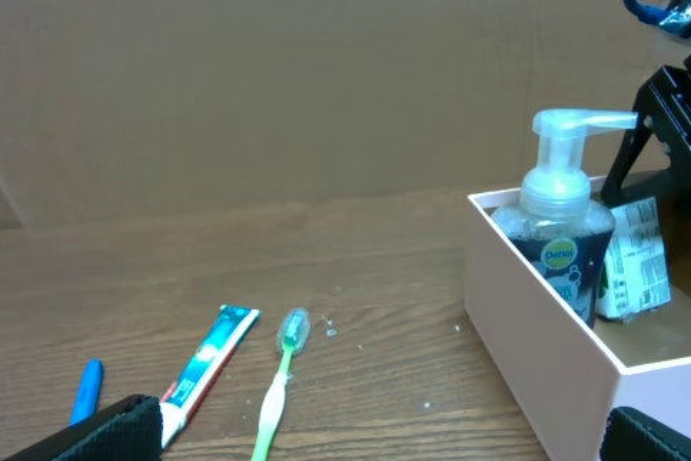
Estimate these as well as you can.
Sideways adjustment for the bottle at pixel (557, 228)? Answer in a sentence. Laterally, the bottle at pixel (557, 228) lies away from the gripper tips by 0.115 metres to the right.
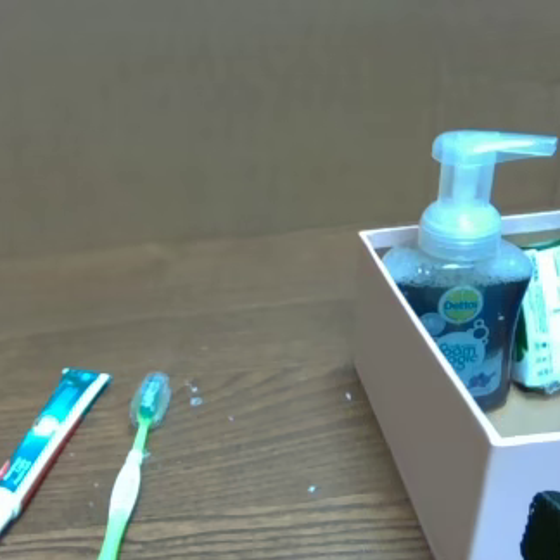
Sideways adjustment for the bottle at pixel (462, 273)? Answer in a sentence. Laterally, the bottle at pixel (462, 273) lies away from the gripper tips by 0.111 metres to the right.
